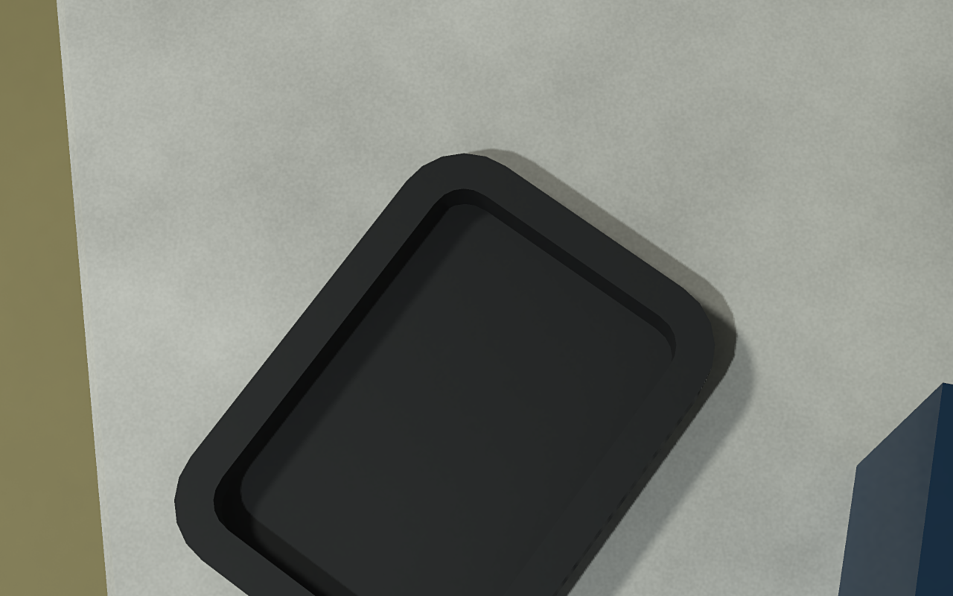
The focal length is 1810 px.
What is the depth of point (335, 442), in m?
0.359
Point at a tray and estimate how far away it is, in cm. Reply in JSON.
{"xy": [450, 404], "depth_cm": 36.0}
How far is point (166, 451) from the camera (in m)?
0.362
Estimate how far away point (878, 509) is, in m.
0.324
